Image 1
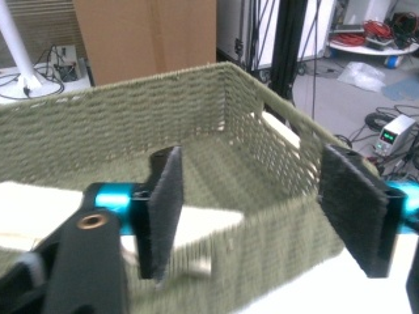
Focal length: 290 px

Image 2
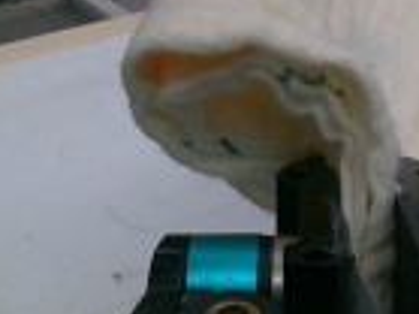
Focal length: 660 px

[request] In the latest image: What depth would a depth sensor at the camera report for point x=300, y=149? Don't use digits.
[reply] thirteen centimetres
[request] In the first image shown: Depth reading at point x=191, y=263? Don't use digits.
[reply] nineteen centimetres
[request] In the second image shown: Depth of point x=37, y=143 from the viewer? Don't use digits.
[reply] forty-two centimetres
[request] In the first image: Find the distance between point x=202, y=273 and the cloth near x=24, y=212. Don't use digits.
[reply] twenty-two centimetres
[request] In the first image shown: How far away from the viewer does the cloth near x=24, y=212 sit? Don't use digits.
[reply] thirty centimetres
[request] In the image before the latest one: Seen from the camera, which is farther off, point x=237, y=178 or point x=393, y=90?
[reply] point x=393, y=90
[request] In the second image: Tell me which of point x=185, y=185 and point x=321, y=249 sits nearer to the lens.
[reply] point x=321, y=249
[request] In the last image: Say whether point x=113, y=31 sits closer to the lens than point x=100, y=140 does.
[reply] no
